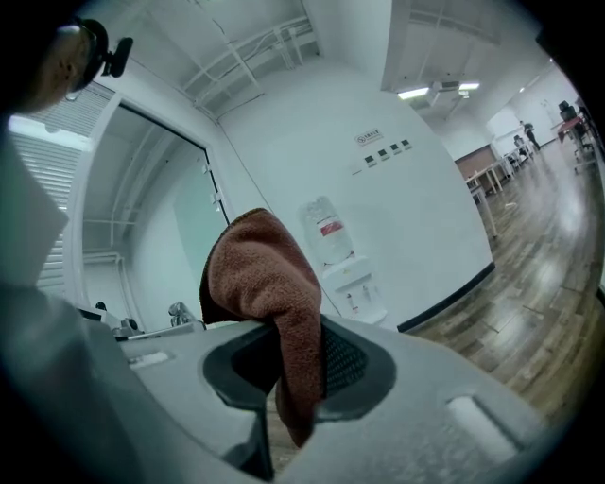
Query: i need the depth for the point at (272, 265)
(Unit: m) Just the number.
Result: 0.083
Query: how about the point at (238, 260), is it farther than 0.04 metres from the camera
Reply YES or NO.
Result: YES
Query: What's the depth to the point at (305, 344), in m? Just the number.
Result: 0.072
Query: how far is it the point at (347, 192) to the point at (238, 260)
(Unit: m) Just the number.
Result: 1.082
Query: What is the distance between the camera and the point at (339, 210), in m? Just the number.
Result: 1.041
Query: For the log: distance between the point at (272, 265) and the point at (339, 210), in m? Just the number.
Result: 1.034
